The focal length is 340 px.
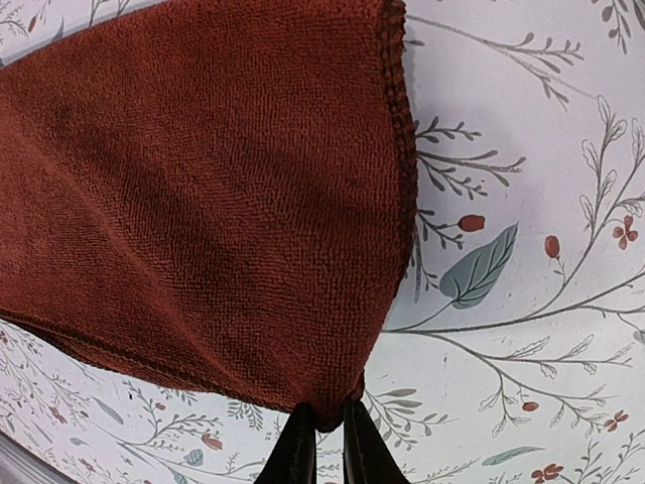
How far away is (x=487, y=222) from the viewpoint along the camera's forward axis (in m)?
0.10

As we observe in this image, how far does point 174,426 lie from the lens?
15.2cm

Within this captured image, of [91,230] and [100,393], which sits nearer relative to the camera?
[91,230]

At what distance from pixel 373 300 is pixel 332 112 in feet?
0.18

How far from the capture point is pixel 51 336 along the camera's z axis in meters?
0.14

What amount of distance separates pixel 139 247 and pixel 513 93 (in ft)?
0.42

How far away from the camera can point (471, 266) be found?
4.06 inches

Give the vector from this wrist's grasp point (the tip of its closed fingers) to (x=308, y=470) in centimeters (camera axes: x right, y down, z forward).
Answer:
(-0.5, 0.3, -2.3)

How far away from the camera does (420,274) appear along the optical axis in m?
0.11

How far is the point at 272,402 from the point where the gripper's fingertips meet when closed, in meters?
0.04

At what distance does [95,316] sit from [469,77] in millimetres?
169

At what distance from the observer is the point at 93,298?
0.407 feet

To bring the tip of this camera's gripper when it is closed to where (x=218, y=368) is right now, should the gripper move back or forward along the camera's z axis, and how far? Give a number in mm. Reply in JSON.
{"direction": "forward", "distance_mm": 23}

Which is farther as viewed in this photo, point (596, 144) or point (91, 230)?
point (91, 230)

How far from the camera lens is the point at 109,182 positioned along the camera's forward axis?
0.333ft

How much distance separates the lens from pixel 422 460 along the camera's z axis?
0.13m

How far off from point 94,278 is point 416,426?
149 millimetres

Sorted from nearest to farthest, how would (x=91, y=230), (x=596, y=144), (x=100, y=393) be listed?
(x=596, y=144) < (x=91, y=230) < (x=100, y=393)

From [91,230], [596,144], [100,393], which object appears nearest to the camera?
[596,144]

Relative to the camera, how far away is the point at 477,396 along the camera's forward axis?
0.12m

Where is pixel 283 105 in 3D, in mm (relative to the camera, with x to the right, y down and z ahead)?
(-12, -38, 92)

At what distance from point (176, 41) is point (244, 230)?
65 mm

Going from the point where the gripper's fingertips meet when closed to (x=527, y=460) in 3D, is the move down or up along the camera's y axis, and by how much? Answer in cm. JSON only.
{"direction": "down", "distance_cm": 5.6}

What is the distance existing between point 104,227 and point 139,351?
53 millimetres

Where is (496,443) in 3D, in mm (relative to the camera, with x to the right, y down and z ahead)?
(78, 92, 123)

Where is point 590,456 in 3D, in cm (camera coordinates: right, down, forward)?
(14.2, 11.6, 11.9)

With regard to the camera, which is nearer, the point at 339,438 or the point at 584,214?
the point at 584,214
